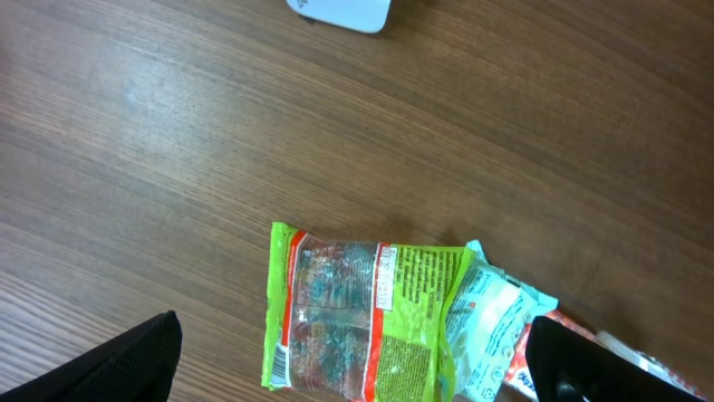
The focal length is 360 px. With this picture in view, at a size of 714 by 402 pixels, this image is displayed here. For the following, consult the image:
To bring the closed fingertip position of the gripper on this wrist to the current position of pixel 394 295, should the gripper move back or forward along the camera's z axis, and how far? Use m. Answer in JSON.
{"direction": "forward", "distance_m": 0.170}

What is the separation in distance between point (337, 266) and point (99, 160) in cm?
23.2

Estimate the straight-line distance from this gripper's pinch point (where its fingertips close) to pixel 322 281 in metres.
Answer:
0.187

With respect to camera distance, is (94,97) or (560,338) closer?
(560,338)

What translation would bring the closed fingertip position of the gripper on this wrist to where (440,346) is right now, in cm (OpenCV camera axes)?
(6.2, 7.0, 16.3)

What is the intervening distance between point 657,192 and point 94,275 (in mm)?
510

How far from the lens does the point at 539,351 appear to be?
0.292ft

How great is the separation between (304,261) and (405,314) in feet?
0.283

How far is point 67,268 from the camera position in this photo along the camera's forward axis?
31.2 cm

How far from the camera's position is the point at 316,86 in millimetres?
324

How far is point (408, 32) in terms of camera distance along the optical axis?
12.91 inches

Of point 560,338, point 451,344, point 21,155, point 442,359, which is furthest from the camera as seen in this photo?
point 21,155

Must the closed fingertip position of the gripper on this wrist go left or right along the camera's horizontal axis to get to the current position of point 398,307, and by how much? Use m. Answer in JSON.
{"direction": "right", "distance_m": 0.033}

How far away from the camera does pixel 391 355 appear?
265 millimetres

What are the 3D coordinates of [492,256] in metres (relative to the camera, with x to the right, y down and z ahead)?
(0.124, 0.050, 0.322)

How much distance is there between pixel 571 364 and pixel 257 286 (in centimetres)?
27.6

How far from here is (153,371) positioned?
0.270 ft

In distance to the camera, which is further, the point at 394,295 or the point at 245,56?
the point at 245,56

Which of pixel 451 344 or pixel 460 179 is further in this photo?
pixel 460 179

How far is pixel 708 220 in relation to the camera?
32.8 centimetres

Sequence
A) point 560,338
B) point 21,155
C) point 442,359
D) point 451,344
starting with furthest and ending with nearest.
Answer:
point 21,155, point 451,344, point 442,359, point 560,338

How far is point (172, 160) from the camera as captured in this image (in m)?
0.318

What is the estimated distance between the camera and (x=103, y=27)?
32.2 centimetres

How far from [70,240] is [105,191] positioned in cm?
5.2

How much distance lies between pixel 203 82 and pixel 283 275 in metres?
0.186

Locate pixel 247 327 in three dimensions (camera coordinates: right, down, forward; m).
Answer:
(-0.093, 0.111, 0.314)

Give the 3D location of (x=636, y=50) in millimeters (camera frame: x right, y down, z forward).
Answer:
(262, -138, 332)
